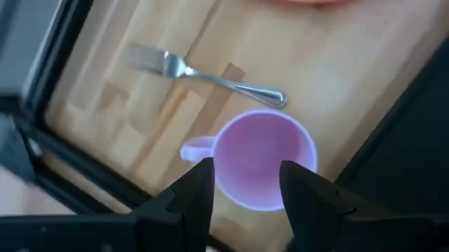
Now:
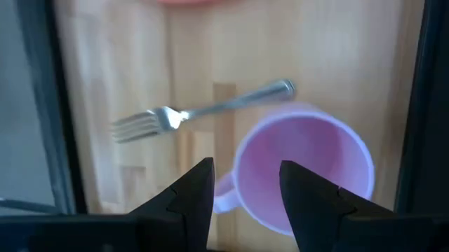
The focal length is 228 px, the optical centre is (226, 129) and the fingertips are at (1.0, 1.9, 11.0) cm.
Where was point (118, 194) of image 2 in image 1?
[90, 104]
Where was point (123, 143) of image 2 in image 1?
[123, 64]
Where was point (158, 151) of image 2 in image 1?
[151, 89]
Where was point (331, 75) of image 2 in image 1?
[316, 107]
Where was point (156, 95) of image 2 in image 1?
[178, 42]
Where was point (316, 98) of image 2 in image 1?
[298, 115]
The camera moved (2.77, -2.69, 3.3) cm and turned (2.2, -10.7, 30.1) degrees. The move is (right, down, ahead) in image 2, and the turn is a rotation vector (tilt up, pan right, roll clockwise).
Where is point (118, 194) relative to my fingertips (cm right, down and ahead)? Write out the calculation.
In image 1: (90, 104)
Lens distortion: small
With the camera's turn undone = (90, 104) rotated by (-2.2, 10.7, -30.1) degrees = (148, 169)
Disparity in x = 148 − 118 = 30 px
Pixels from centre = 148 − 226 = -78 px
Depth = (focal length × move right − pixels from centre × move ahead) / disparity = (228 × 2.77 − (-78) × 3.3) / 30 = (631.56 − (-257.4)) / 30 = 888.96 / 30 = 29.6 cm
Right of the camera ≈ -14.1 cm
Down from the camera ≈ 8.6 cm
From the fingertips = (right, down, depth) − fingertips = (-14.1, 8.6, 29.6) − (1.0, 1.9, 11.0) = (-15.1, 6.7, 18.6) cm
Between the fingers? no
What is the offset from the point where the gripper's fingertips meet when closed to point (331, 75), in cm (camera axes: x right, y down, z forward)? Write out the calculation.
In image 1: (316, 107)
Lens distortion: small
With the camera's turn undone = (316, 107) rotated by (-2.2, 10.7, -30.1) degrees = (343, 57)
Disparity in y = 57 − 75 = -18 px
Pixels from centre = 57 − 129 = -72 px
Depth = (focal length × move down − pixels from centre × move ahead) / disparity = (228 × (-2.69) − (-72) × 3.3) / (-18) = (-613.32 − (-237.6)) / (-18) = -375.72 / (-18) = 20.9 cm
Right of the camera = (x − centre x) × depth / focal length = (331 − 226) × 20.9 / 228 = 9.6 cm
Down from the camera = (y − centre y) × depth / focal length = (75 − 129) × 20.9 / 228 = -4.9 cm
From the fingertips = (right, down, depth) − fingertips = (9.6, -4.9, 20.9) − (1.0, 1.9, 11.0) = (8.6, -6.8, 9.9) cm
Between the fingers? no
